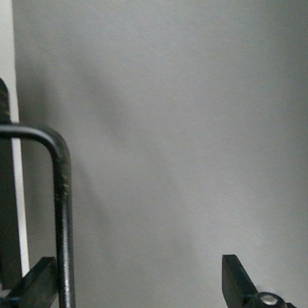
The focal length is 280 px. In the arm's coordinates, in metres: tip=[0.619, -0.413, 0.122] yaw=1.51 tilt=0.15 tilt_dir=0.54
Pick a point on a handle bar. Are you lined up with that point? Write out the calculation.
Handle bar: at (61, 229)
Going straight down, the gripper lands at: (137, 201)
Offset right in the picture ≈ -0.040 m
Offset up in the picture ≈ 0.035 m (as if seen from straight overhead; perspective puts the point's pixel below the landing spot)
Picture right, in the arm's axes = (cos(yaw), sin(yaw)) = (cos(1.51), sin(1.51)) = (0.061, 0.998)
Picture up, in the arm's axes = (-sin(yaw), cos(yaw)) = (-0.998, 0.061)
Move = offset right × picture right + offset up × picture up = -0.040 × (0.061, 0.998) + 0.035 × (-0.998, 0.061) = (-0.037, -0.038) m
New position = tip + move = (0.619, -0.413) + (-0.037, -0.038) = (0.582, -0.451) m
Distance to move = √((-0.037)² + (-0.038)²) = 0.053 m
Lined up (within 0.02 m)? 0.053 ≥ 0.02, so no
